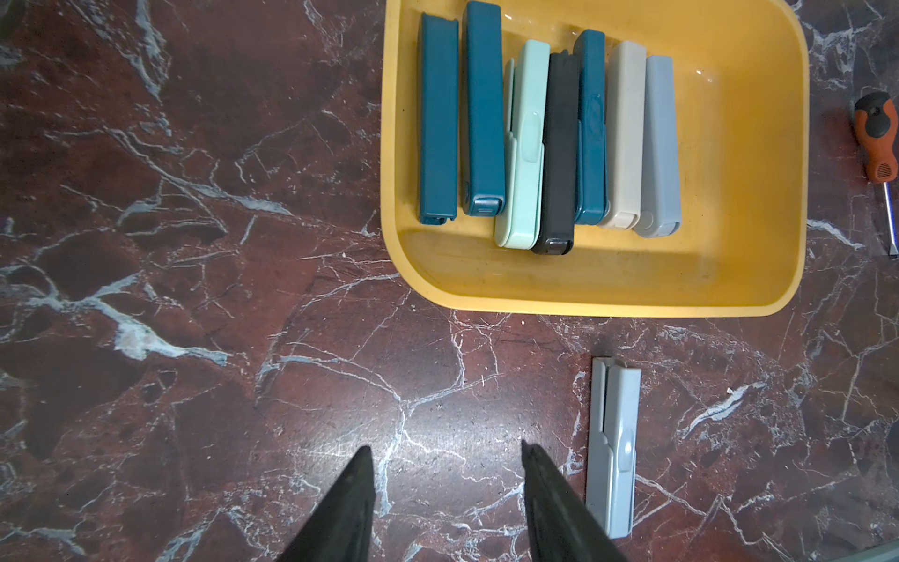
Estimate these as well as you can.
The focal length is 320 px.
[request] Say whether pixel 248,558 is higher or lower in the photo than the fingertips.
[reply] Lower.
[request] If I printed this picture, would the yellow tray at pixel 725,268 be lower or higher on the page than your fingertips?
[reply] Higher.
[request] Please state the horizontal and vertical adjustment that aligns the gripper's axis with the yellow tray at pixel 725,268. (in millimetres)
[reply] Right by 276 millimetres, down by 44 millimetres.
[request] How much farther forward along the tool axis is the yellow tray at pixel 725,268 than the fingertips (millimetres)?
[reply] About 221 millimetres.
